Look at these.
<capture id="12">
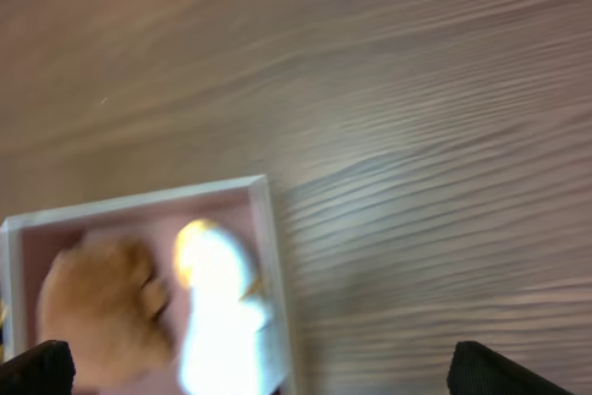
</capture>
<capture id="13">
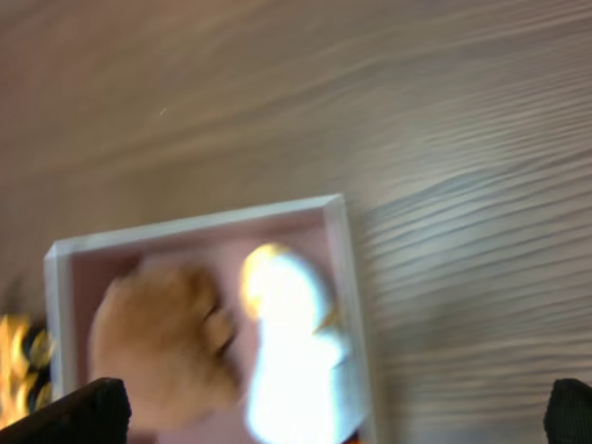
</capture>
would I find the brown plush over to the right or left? left
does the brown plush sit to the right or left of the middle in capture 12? left
